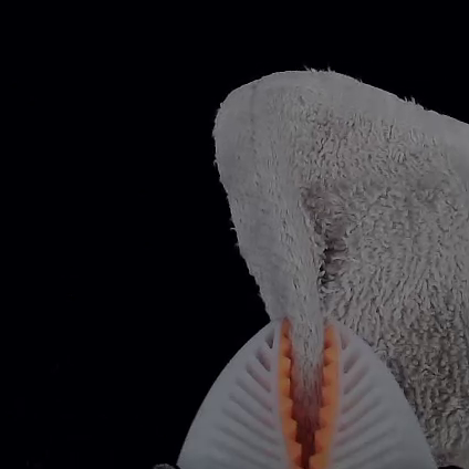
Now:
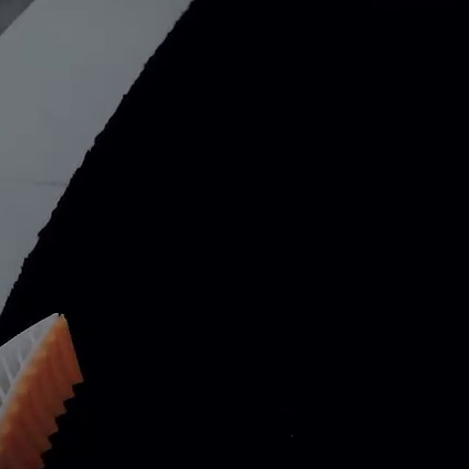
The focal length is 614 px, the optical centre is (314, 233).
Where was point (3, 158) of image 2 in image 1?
out of view
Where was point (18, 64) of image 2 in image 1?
out of view
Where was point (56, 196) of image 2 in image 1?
out of view
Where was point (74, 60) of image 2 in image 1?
out of view
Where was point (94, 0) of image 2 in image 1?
out of view
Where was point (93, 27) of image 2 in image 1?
out of view
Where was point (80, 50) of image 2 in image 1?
out of view
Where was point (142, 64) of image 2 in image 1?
out of view
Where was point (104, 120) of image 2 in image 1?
out of view
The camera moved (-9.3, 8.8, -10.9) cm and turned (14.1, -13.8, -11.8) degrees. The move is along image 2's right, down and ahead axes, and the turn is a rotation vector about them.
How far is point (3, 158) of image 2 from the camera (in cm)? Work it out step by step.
Same point in image 1: out of view, so can't triangulate
Depth by eye ≈ 35.7 cm
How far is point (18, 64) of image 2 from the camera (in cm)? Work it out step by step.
Same point in image 1: out of view, so can't triangulate
Depth by eye ≈ 43.7 cm
